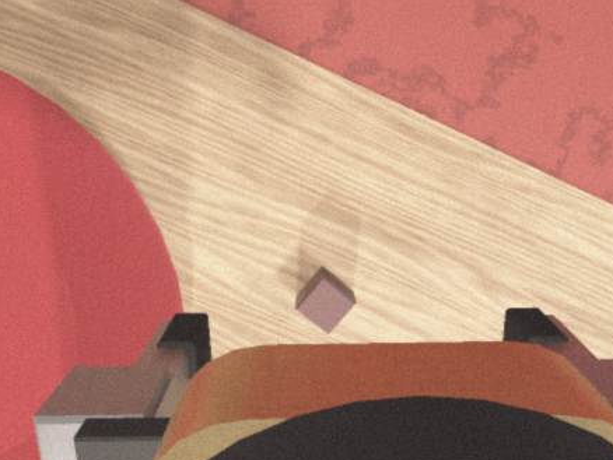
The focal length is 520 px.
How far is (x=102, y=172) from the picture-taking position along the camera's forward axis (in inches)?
9.02

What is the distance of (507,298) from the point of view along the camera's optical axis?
0.255 meters

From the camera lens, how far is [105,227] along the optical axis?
0.776 ft

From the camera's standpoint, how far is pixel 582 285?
25.3 centimetres

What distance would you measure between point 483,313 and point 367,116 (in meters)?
0.112

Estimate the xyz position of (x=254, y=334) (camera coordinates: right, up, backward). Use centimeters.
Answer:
(-2.6, -5.2, -25.9)

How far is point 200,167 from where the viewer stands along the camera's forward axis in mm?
244

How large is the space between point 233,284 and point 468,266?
11.5 cm

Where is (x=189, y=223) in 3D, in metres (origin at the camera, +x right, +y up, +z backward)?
(-0.056, 0.003, -0.249)

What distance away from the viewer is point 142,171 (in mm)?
244

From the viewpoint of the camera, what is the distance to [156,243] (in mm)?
234

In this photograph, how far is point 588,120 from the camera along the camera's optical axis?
9.44 inches

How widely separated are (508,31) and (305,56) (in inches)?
3.63

